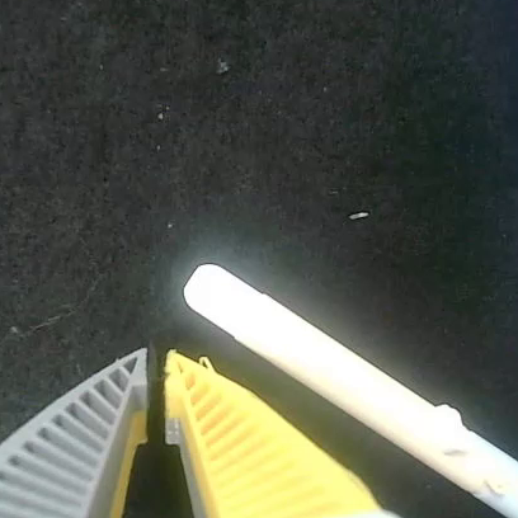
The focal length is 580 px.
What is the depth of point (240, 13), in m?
0.146
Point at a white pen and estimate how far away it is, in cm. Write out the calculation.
Location: (358, 396)
Opposite edges: (401, 447), (430, 402)
Apparent span = sqrt((430 - 401)^2 + (447 - 402)^2) = 54 px
True span: about 1.2 cm
Depth = focal length * true span / apparent span = 580 * 1.2 / 54 = 12.9 cm
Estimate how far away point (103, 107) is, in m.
0.142
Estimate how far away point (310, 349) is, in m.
0.132
